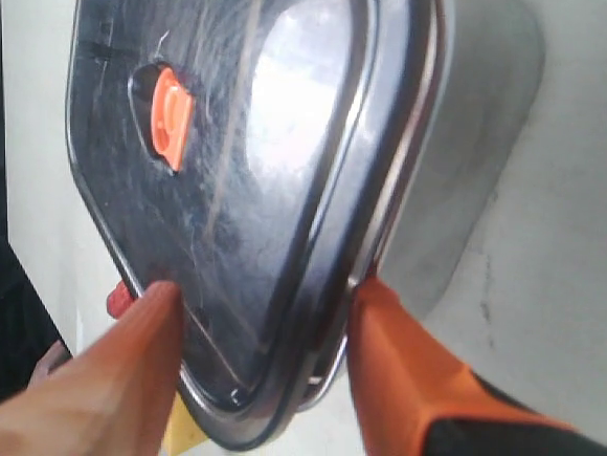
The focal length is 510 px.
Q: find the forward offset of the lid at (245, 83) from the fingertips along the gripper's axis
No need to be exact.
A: 3 centimetres.
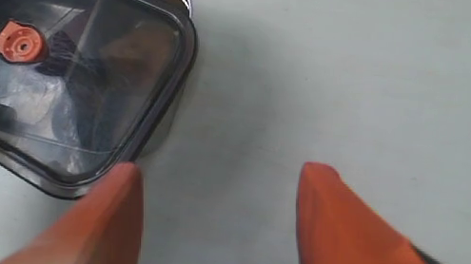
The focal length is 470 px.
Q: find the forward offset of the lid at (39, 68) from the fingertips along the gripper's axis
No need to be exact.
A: 24 centimetres.
